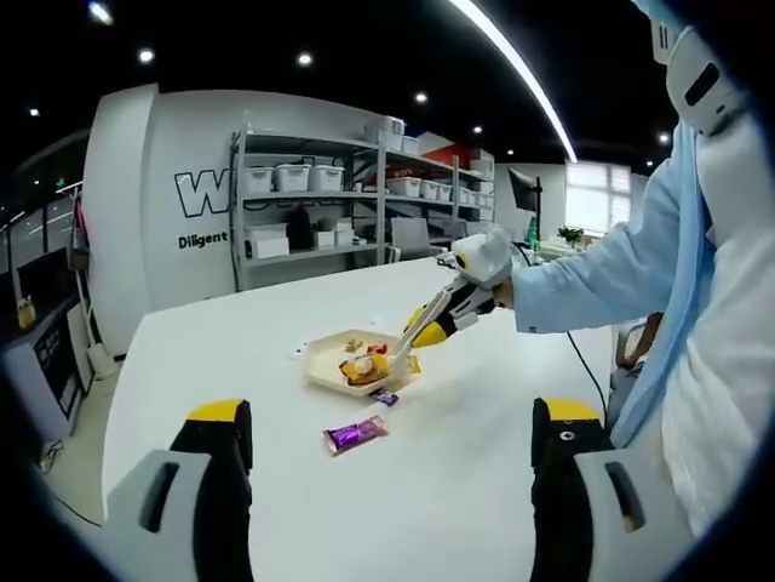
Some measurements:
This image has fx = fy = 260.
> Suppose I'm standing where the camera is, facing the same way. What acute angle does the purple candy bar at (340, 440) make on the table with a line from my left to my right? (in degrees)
25°
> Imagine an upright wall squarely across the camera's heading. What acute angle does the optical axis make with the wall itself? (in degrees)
73°
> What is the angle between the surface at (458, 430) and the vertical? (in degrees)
90°
